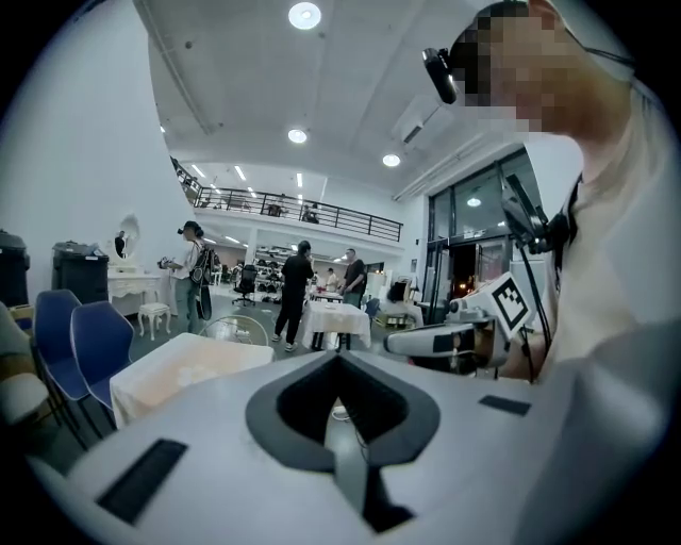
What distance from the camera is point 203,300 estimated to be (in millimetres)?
1747

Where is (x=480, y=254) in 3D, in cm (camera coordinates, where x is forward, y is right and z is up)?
(298.5, 331.5, 41.4)

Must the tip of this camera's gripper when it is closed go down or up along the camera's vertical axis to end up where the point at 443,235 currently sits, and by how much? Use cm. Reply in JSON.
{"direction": "up", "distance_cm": 118.0}

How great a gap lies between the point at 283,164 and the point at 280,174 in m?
0.654

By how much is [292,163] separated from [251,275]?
13.092 ft

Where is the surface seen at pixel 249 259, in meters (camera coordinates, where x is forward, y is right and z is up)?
(4.526, -2.669, 0.414)

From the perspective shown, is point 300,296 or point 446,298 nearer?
point 300,296

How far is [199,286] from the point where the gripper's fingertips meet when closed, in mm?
2328

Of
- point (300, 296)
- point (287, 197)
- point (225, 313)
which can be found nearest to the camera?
point (300, 296)

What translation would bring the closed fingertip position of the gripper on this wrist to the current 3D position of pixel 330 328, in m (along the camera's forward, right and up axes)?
(1.674, -0.087, -0.587)

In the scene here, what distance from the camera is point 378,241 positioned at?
17.552 ft

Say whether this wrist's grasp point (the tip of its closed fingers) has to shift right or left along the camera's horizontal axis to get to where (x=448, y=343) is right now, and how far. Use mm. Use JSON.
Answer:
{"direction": "right", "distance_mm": 115}

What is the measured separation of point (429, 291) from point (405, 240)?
6.893 feet

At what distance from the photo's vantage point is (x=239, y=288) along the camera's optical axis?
4117mm

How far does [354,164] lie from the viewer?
489.5 centimetres

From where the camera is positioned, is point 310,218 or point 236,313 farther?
point 310,218

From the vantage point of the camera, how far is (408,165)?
455.8cm

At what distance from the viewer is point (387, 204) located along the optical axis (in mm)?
5720

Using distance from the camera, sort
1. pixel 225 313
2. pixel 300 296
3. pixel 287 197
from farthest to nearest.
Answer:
1. pixel 287 197
2. pixel 225 313
3. pixel 300 296

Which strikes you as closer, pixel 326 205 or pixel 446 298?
pixel 446 298

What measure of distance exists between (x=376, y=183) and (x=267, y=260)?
4.806 m

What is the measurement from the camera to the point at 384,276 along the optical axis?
19.439 ft

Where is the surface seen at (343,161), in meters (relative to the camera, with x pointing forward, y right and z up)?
(4.808, 0.199, 3.793)

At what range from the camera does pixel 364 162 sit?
4.793m

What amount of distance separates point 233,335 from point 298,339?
1058 millimetres

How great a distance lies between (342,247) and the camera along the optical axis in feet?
17.940

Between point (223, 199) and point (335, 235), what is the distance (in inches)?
155.28
